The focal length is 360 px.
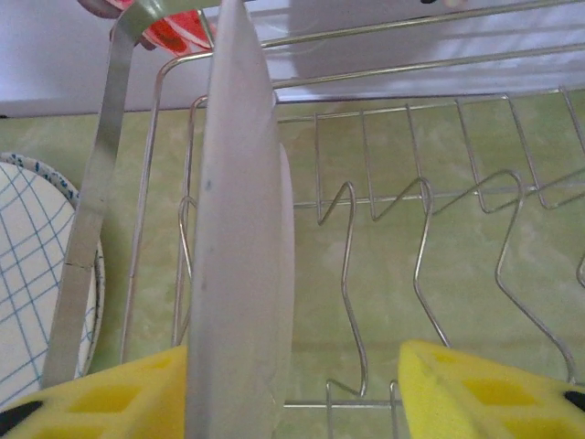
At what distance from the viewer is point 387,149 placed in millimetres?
244

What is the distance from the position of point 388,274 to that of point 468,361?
0.475 feet

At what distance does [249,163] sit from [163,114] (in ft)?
0.810

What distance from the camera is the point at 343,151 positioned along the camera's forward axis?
0.817 feet

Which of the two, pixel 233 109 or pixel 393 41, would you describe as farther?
pixel 393 41

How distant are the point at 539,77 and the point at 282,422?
266 mm

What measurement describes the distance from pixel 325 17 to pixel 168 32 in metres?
0.097

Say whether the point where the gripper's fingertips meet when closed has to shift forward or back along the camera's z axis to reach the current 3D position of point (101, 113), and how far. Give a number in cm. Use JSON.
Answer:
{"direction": "forward", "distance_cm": 5.6}

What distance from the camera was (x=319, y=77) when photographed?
0.237m

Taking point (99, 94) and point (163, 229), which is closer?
point (163, 229)

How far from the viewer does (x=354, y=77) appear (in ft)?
0.759

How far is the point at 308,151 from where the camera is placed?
253mm

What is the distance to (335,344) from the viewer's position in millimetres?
211

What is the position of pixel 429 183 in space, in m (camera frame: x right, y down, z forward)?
(0.087, -0.024, 0.231)

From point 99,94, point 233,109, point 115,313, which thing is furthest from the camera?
point 99,94

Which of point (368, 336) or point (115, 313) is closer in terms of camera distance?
point (368, 336)

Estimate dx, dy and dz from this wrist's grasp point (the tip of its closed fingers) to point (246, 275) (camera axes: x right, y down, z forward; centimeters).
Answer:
(-1.1, -2.6, -2.6)

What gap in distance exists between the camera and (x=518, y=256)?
0.211m

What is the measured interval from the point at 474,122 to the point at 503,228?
7.6 centimetres

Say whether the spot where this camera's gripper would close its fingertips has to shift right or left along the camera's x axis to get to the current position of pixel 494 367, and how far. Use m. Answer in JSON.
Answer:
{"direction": "right", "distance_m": 0.040}

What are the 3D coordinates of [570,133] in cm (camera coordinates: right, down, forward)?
(17.8, -5.6, 22.8)

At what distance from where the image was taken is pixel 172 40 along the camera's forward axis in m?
0.222

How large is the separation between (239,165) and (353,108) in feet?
0.695

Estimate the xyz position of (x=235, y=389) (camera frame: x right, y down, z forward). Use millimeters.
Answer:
(-10, 29, 61)

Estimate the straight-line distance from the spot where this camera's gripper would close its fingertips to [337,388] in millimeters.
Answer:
129

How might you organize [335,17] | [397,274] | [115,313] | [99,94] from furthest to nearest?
[99,94] > [115,313] > [397,274] > [335,17]

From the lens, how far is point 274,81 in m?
0.244
